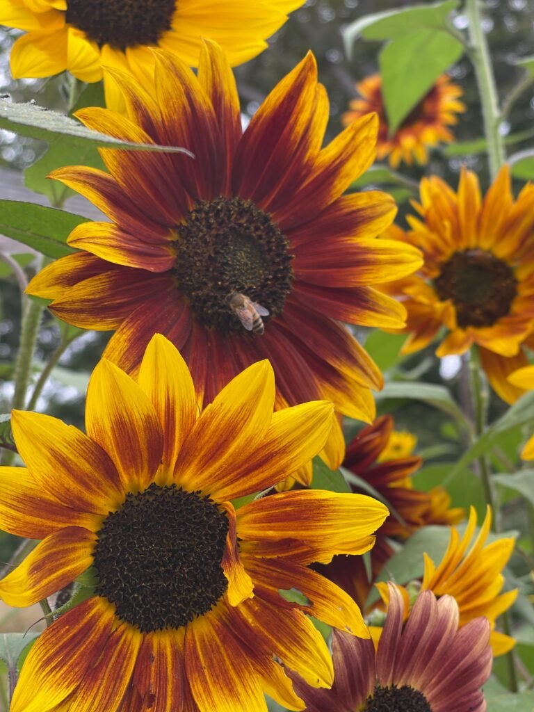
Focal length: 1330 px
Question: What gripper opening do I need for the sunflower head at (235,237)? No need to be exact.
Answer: ~12 cm

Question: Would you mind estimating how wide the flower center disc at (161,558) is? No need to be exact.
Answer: ~4 cm

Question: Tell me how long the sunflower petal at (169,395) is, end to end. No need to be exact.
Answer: ~4 cm

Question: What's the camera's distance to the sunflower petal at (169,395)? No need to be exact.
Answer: ~38 cm

